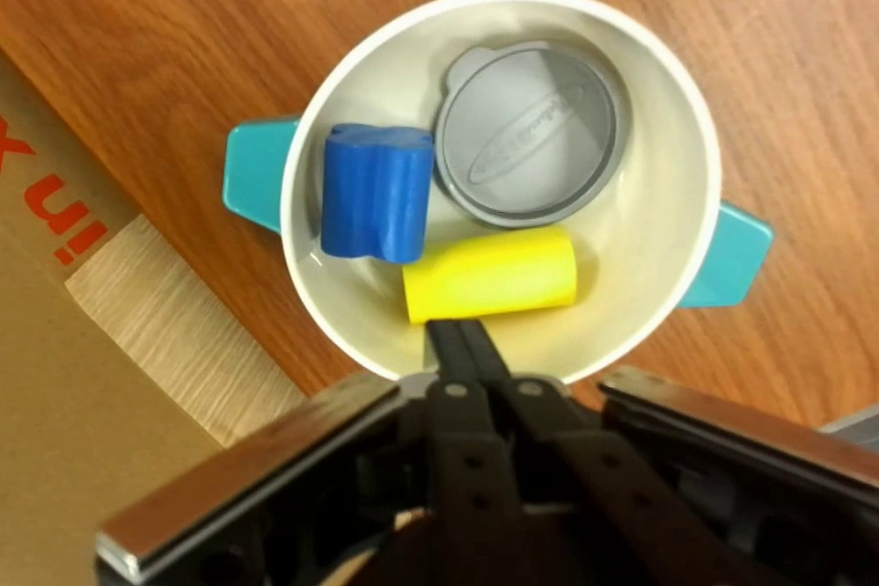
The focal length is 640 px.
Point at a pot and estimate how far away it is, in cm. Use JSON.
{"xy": [677, 207], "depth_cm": 19.9}
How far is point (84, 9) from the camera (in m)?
0.23
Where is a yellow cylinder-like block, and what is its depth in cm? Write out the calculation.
Position in the image: (494, 274)
Endpoints: (404, 287), (577, 263)
Span in the image = √((577 - 404)² + (287 - 263)²) = 175 px
Real span ≈ 6.1 cm
Distance from the camera = focal length × real span / span in the image = 640 × 6.1 / 175 = 22.3 cm
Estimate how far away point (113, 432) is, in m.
0.24
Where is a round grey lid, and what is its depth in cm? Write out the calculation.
Position in the image: (533, 134)
Endpoints: (434, 138), (621, 129)
Span in the image = √((621 - 434)² + (138 - 129)²) = 187 px
Real span ≈ 6.5 cm
Distance from the camera = focal length × real span / span in the image = 640 × 6.5 / 187 = 22.2 cm
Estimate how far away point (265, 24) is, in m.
0.23
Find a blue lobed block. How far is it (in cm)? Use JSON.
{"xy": [375, 197], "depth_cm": 21.3}
